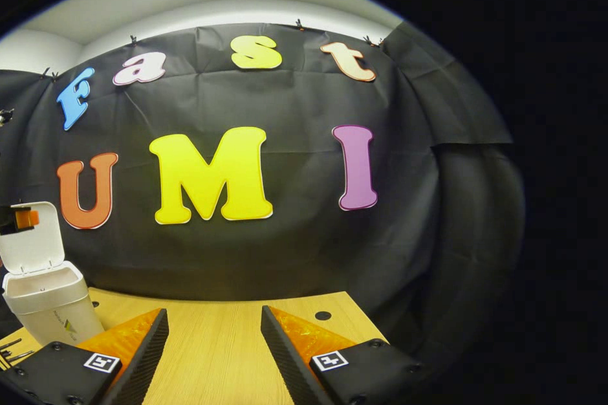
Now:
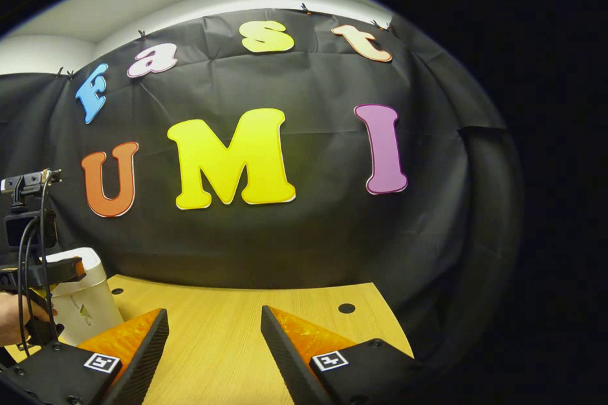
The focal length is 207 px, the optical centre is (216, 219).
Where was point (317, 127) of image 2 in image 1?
[296, 147]
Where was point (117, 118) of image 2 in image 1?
[98, 126]
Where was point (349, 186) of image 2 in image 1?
[323, 202]
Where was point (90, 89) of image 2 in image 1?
[73, 94]
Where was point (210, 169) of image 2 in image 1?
[191, 184]
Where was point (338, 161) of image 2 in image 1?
[314, 180]
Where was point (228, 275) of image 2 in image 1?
[204, 288]
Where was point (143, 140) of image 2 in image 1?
[123, 152]
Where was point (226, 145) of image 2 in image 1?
[208, 162]
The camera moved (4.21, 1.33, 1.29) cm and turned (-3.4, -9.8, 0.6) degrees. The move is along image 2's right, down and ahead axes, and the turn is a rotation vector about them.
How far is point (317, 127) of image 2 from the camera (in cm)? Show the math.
Same point in image 1: (296, 147)
Lens distortion: too large to triangulate
Depth ≈ 46.9 cm
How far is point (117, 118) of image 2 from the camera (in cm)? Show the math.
Same point in image 1: (98, 126)
Lens distortion: too large to triangulate
Depth ≈ 64.1 cm
